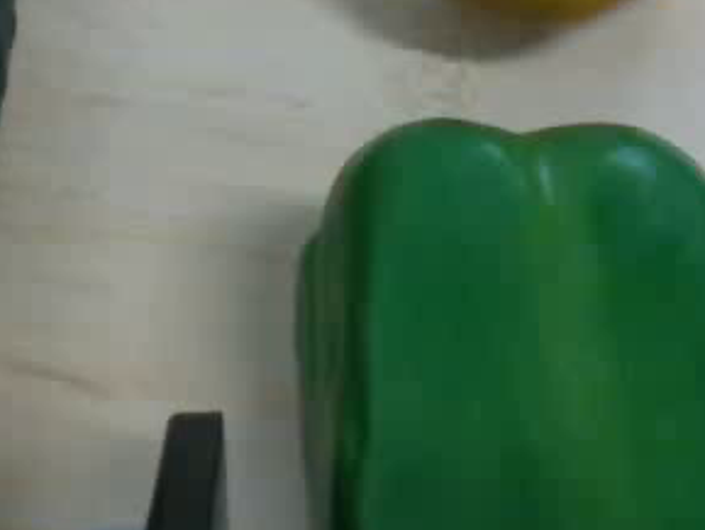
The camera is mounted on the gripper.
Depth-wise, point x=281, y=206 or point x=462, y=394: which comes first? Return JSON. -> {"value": "point x=462, y=394"}
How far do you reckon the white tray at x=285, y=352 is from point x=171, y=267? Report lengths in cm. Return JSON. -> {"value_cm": null}
